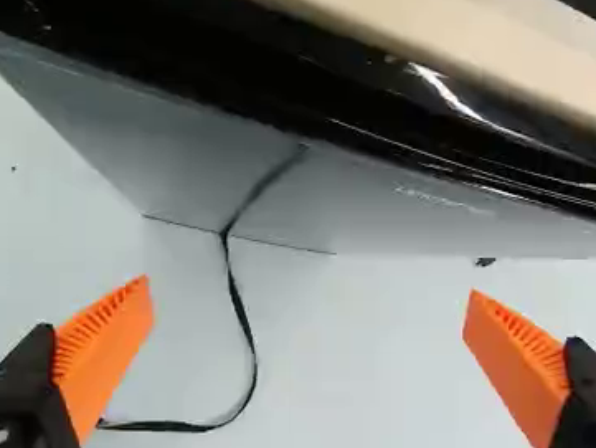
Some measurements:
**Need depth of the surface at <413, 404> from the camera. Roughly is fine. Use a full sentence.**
Looking through the camera, the surface at <413, 404> is about 1060 mm away.

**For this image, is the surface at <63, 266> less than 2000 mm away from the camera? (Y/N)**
Y

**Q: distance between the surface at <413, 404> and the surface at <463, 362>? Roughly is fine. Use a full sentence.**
From the surface at <413, 404> to the surface at <463, 362> it is 187 mm.

